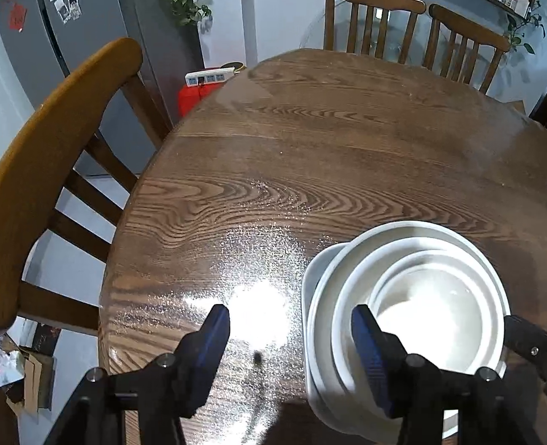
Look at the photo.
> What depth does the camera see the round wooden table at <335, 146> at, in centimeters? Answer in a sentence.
Seen from the camera, the round wooden table at <335, 146> lies at a depth of 28.3 centimeters.
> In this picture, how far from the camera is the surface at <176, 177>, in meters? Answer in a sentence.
Relative to the camera, the surface at <176, 177> sits at a depth of 0.270 meters.
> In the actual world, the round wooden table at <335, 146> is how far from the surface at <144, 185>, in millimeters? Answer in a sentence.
The actual distance between the round wooden table at <335, 146> and the surface at <144, 185> is close to 222 millimeters.
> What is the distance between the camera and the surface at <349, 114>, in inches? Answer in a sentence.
Seen from the camera, the surface at <349, 114> lies at a depth of 12.5 inches.
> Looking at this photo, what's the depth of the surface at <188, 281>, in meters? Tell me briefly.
The depth of the surface at <188, 281> is 0.208 meters.
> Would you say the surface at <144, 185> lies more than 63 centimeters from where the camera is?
No
